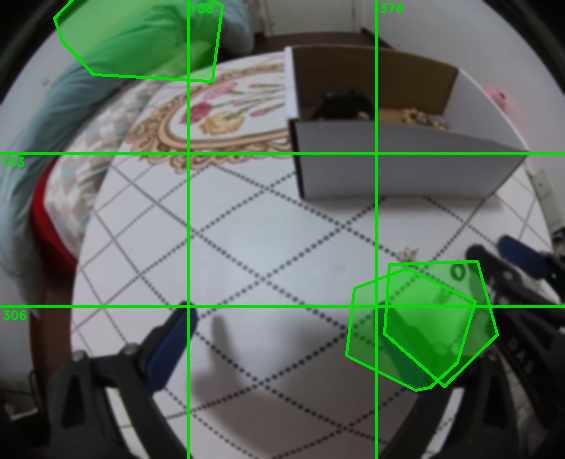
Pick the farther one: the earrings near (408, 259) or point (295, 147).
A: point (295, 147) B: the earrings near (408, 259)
B
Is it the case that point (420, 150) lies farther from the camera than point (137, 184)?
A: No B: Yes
A
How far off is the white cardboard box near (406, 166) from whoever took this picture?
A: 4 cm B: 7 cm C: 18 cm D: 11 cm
D
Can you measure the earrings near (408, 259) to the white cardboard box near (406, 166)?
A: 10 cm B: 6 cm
B
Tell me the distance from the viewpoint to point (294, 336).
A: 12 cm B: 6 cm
A
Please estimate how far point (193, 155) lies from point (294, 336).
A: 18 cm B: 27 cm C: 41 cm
A
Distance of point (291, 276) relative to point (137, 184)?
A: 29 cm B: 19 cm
B
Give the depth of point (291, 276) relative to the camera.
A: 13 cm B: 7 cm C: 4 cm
A
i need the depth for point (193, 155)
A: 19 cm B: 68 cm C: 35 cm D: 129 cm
A
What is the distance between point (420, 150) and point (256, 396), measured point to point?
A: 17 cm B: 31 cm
A
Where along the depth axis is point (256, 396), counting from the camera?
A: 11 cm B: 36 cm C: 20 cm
A
